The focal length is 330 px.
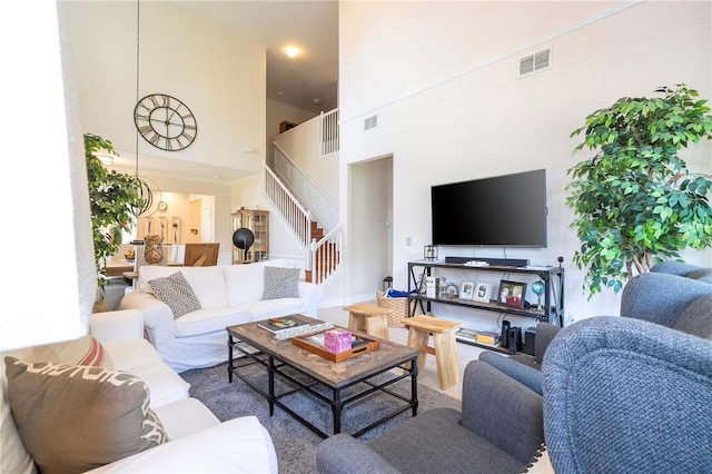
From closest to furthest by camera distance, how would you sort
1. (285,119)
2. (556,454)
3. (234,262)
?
(556,454) < (234,262) < (285,119)

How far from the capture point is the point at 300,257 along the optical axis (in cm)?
619

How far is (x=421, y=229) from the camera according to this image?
14.6ft

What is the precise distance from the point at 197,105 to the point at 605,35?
20.9ft

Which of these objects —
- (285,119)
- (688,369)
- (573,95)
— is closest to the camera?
(688,369)

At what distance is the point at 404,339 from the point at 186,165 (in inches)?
214

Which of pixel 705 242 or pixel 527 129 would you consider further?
pixel 527 129

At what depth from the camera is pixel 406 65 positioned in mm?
4672

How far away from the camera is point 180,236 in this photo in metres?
9.74

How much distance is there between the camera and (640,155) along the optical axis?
2.17m

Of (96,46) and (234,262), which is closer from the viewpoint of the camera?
(96,46)

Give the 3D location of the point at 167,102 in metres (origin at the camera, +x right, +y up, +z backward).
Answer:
(-3.43, 2.44, -5.95)

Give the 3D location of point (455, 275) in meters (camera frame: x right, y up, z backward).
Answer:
(1.24, -0.48, -4.08)

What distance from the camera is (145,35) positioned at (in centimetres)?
572

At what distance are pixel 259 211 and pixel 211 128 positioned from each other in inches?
73.8

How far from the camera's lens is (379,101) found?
5.06 meters

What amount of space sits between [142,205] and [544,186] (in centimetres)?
380

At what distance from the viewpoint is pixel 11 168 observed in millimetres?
246

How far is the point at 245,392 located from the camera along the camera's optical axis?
247cm

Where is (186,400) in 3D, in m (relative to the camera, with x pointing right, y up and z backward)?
(-0.80, -0.77, -1.54)

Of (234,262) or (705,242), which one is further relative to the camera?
(234,262)

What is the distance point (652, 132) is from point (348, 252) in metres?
4.22

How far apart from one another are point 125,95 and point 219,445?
256 inches
